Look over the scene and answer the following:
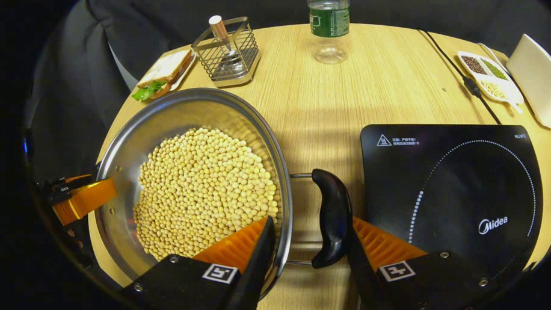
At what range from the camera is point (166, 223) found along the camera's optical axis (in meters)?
0.20

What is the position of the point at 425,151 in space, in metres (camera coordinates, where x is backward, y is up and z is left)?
(-0.134, 0.000, -0.132)

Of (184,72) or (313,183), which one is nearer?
(313,183)

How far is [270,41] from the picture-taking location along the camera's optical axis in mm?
365

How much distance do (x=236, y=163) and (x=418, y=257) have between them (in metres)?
0.18

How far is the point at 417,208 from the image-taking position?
0.12 m

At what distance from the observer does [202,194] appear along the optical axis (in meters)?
0.20

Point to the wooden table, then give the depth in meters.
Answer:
(382, 79), 0.245 meters

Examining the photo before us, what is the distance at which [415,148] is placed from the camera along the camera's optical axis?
0.456 feet

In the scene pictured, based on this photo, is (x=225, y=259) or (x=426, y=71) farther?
(x=426, y=71)

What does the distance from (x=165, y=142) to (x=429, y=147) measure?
30.9cm

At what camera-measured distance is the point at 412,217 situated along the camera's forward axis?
0.12m

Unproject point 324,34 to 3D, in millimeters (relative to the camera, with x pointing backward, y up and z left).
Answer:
(-235, 211, -69)

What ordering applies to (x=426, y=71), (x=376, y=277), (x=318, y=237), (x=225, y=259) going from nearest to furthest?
(x=376, y=277), (x=225, y=259), (x=318, y=237), (x=426, y=71)

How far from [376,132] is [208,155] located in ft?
0.60

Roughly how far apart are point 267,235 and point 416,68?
0.36 meters

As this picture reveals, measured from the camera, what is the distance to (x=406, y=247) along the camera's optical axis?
3.11 inches

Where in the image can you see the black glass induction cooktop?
(454, 187)

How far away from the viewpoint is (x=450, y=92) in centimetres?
20.1
